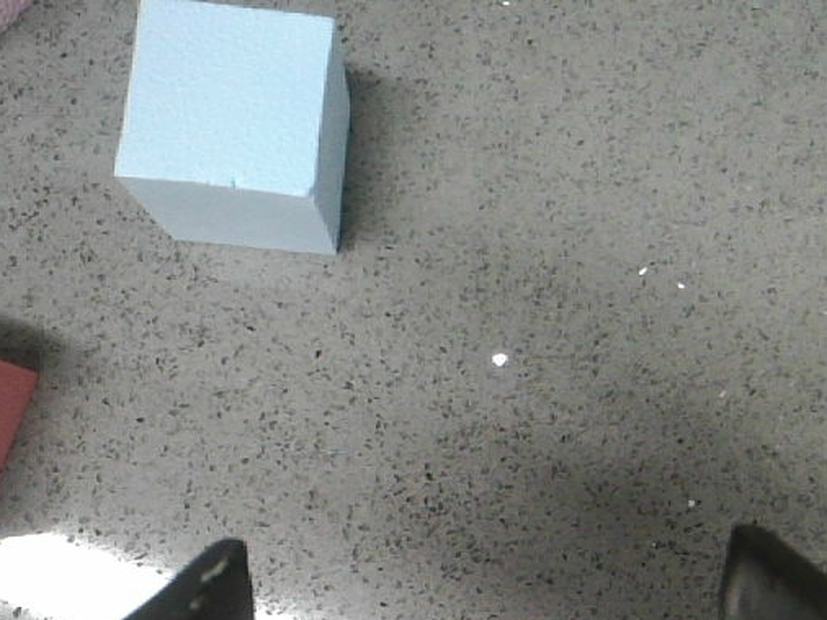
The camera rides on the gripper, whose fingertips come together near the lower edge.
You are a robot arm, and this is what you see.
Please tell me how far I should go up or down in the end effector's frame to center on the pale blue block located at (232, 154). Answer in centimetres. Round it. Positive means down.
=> -5
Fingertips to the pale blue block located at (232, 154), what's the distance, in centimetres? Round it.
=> 18
